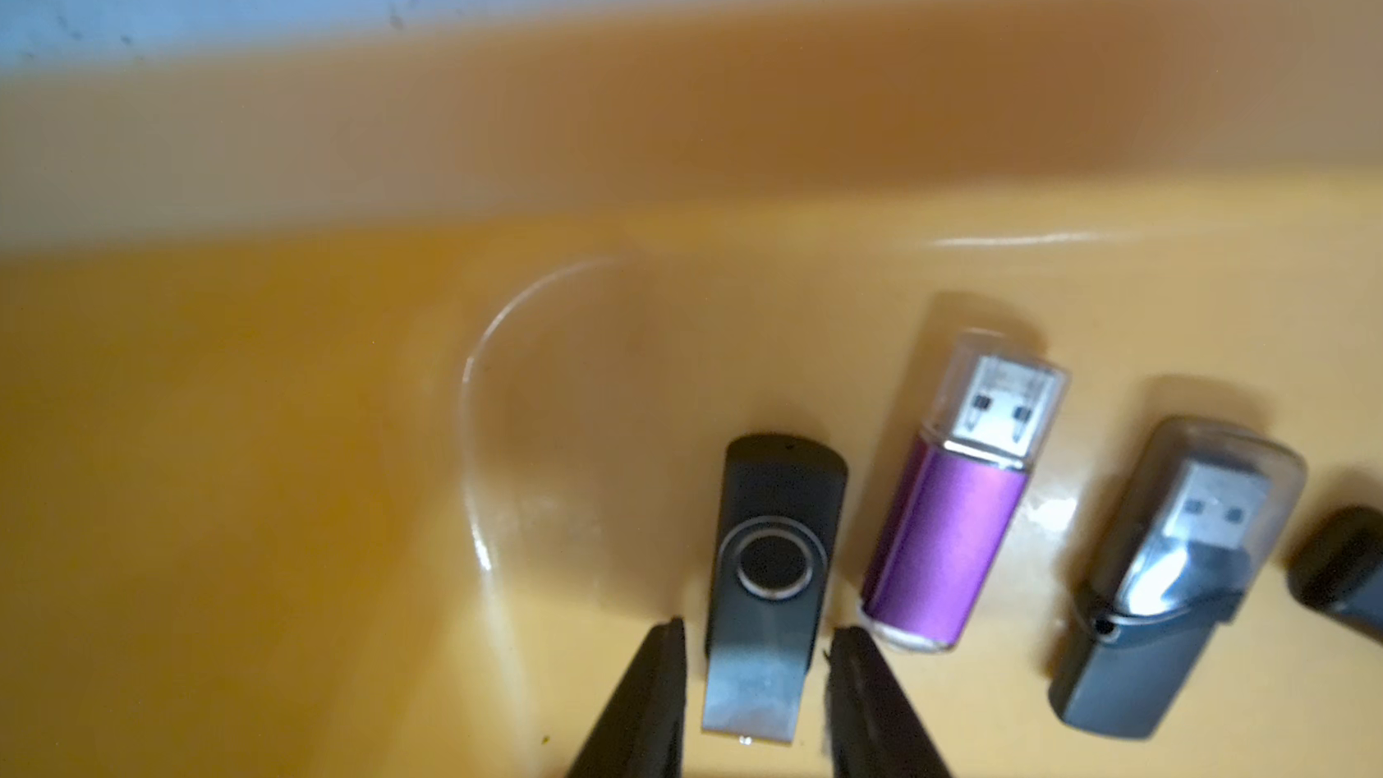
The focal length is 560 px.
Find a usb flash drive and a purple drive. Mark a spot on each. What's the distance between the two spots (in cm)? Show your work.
Usb flash drive: pixel (1217, 482), depth ≈ 8.0 cm
Purple drive: pixel (982, 430), depth ≈ 8.1 cm
Gap across the image ≈ 3.5 cm
Depth gap = 8.1 − 8.0 = 0.1 cm
Straight-line distance = √(gap across the image² + depth gap²) = √(3.5² + 0.1²) = 3.5 cm
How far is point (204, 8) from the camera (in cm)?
8.0
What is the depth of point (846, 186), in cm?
8.0
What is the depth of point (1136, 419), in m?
0.09
